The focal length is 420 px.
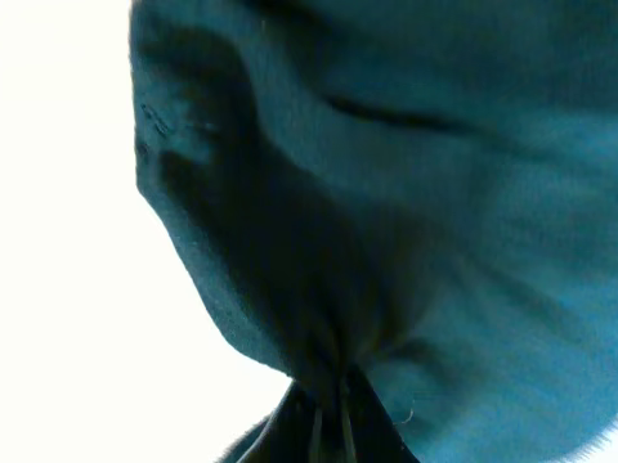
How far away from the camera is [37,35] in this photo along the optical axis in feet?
0.419

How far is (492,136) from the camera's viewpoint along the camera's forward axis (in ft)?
0.373

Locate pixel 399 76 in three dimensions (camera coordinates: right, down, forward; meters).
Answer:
(0.024, -0.042, 0.111)

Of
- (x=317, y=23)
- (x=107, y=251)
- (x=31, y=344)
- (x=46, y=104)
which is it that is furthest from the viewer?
(x=31, y=344)

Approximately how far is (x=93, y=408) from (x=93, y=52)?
17.3 cm

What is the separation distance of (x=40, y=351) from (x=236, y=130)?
15.4cm

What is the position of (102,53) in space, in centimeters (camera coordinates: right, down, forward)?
(-6.1, -5.3, 12.6)

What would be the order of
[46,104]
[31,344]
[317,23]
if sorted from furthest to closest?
[31,344] > [46,104] > [317,23]

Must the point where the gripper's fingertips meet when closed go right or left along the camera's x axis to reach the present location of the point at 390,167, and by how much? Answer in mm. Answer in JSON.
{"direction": "right", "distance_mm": 20}

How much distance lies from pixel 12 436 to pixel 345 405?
25.6cm

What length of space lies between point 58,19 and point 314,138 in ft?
0.267

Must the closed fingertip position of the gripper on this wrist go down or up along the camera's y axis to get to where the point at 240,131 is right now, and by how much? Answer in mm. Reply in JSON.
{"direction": "up", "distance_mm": 63}

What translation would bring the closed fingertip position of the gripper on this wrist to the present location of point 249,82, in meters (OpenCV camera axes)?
(-0.021, -0.075, 0.022)

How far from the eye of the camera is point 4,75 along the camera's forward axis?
0.136 metres

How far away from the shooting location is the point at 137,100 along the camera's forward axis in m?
0.129

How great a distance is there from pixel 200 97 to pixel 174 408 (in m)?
0.153

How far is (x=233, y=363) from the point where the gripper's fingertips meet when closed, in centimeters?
9.6

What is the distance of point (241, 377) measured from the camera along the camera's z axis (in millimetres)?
185

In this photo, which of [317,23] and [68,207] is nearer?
[317,23]

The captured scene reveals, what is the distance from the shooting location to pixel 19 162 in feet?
0.494

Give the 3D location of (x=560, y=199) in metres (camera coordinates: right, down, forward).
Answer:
(0.073, -0.009, 0.116)

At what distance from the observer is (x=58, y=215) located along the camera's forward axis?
6.26 inches

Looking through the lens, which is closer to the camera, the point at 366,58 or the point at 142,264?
the point at 366,58

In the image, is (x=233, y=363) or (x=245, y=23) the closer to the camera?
(x=245, y=23)

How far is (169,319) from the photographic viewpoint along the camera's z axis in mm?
175

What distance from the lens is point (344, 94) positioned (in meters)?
0.116
